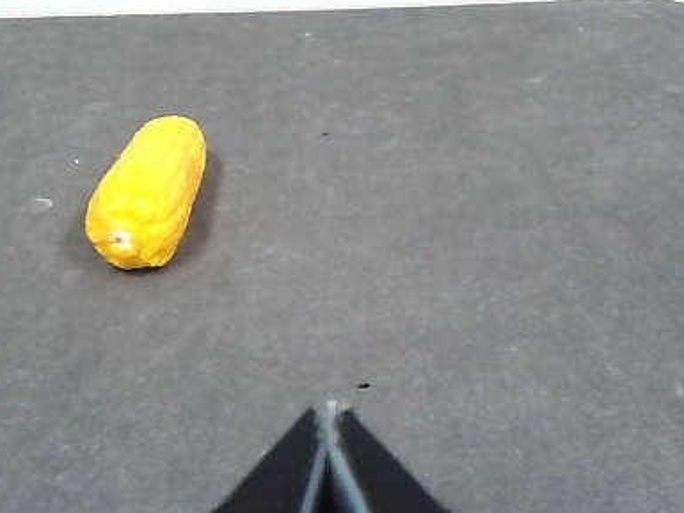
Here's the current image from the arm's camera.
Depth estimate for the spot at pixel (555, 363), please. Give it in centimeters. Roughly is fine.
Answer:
33 centimeters
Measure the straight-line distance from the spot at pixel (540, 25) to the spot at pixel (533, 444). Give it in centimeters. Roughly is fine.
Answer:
53 centimeters
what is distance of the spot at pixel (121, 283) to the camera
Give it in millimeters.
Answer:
377 millimeters
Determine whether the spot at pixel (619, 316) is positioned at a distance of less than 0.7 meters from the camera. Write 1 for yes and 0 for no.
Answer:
1
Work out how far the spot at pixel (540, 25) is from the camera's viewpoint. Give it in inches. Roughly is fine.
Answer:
29 inches
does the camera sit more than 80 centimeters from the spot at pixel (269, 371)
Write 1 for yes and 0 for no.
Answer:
0
